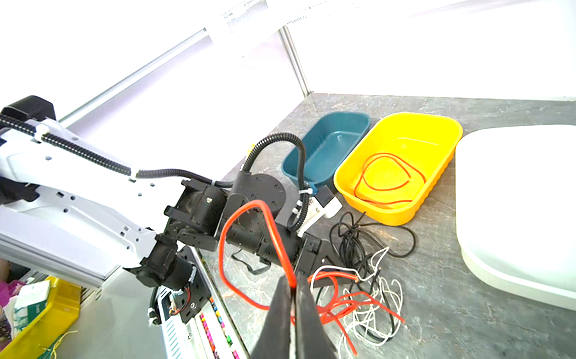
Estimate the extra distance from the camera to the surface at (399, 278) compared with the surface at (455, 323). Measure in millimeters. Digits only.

58

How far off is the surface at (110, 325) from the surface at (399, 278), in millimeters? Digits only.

695

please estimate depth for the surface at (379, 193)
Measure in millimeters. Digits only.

427

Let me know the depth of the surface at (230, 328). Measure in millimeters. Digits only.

386

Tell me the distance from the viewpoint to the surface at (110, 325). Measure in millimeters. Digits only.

516

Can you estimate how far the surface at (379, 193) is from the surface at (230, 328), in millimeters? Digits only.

388

